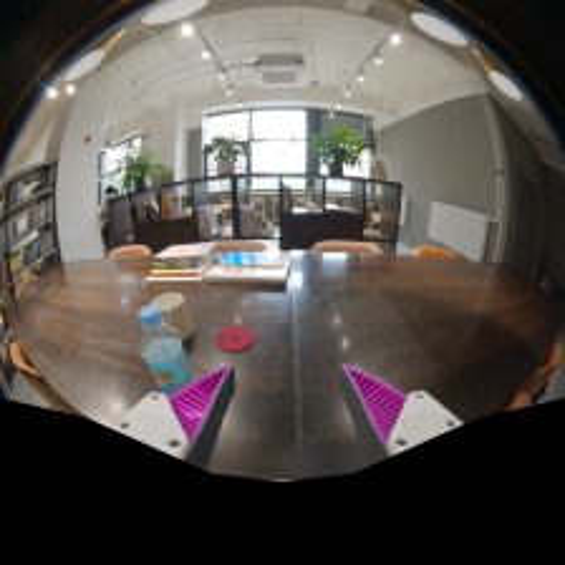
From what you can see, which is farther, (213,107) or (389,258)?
(213,107)

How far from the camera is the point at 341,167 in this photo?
1.753 m

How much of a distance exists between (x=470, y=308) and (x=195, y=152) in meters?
6.960

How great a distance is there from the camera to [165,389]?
0.275 metres

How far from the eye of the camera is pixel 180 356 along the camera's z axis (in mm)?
275

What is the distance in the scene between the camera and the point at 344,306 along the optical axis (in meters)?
0.594

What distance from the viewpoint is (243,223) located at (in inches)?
74.45

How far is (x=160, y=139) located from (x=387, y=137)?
248.05 inches

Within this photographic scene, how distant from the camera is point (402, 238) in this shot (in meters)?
4.542

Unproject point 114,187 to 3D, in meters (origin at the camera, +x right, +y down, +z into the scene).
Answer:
(-2.927, -1.632, 2.687)

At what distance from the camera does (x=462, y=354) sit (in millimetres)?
360

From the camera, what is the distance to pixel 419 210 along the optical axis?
146.29 inches

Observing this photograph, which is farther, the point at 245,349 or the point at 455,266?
the point at 455,266

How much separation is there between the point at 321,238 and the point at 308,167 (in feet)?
15.496

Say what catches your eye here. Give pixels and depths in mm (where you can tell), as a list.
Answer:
- dark wooden table (354, 316): 544 mm
- tan cup (165, 314)
- clear plastic water bottle (162, 354)
- shelf (26, 228)

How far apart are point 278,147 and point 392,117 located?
10.866ft

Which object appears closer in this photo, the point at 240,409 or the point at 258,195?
the point at 240,409

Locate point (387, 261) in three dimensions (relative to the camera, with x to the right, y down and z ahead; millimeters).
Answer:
(495, -99, 967)
